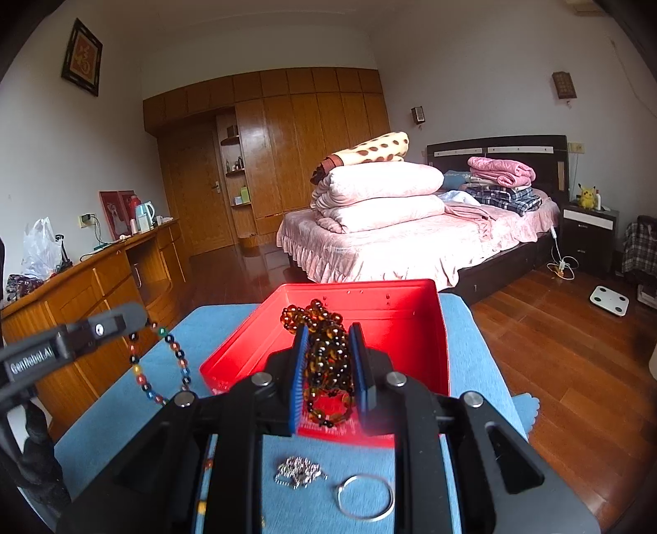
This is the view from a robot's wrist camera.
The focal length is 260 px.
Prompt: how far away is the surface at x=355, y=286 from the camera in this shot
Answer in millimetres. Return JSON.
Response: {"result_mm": 389}

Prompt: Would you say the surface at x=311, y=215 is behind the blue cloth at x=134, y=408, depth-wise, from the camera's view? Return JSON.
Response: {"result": true}

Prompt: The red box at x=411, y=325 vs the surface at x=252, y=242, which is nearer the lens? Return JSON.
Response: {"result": "red box at x=411, y=325"}

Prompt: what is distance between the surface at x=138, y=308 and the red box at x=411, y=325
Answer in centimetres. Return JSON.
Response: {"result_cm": 34.4}

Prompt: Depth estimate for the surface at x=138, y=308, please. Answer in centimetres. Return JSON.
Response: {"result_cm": 13.3}

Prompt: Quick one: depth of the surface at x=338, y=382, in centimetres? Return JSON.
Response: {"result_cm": 10.4}

